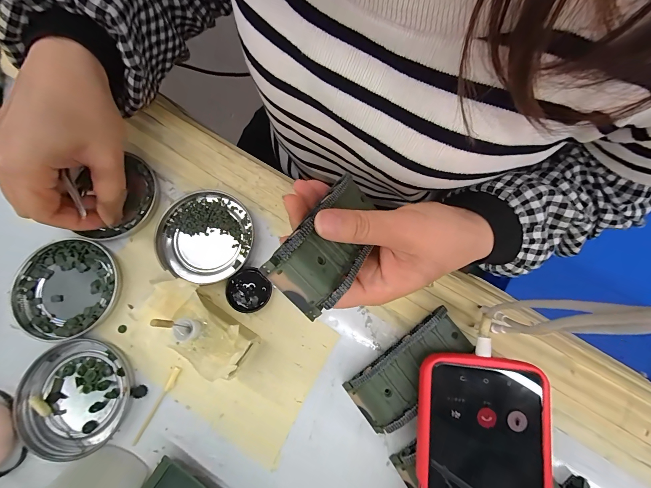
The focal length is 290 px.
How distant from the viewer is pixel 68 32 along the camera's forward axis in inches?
7.90

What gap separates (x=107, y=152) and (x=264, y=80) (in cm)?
12.7

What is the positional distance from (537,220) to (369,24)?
0.17 metres

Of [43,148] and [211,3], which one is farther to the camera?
[211,3]

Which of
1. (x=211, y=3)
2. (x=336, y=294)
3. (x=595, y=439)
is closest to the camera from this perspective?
(x=336, y=294)

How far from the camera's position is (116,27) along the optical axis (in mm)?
196

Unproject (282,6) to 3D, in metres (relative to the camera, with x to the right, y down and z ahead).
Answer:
(-0.025, -0.138, 0.169)

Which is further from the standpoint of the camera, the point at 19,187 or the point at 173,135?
the point at 173,135

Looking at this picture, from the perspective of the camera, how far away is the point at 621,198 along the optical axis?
233 millimetres

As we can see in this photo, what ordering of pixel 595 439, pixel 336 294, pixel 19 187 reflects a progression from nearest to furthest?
pixel 336 294 → pixel 19 187 → pixel 595 439

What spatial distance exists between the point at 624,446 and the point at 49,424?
0.43 metres

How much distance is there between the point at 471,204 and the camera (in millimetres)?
239

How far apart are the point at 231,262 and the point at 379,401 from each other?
15.8 centimetres

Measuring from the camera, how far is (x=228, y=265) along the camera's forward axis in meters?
0.24

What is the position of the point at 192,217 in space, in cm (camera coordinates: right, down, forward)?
(-11.3, -2.3, 24.9)

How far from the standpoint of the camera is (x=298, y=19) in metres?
0.17

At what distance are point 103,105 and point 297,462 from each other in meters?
0.29

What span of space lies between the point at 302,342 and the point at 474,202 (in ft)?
0.59

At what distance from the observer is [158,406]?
22.0 cm

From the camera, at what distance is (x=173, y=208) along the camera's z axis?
24.7cm

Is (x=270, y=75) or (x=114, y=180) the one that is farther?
(x=114, y=180)

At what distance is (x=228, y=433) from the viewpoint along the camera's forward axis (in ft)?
0.71

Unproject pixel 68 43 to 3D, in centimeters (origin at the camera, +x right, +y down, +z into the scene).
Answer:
(-16.7, -13.0, 19.1)
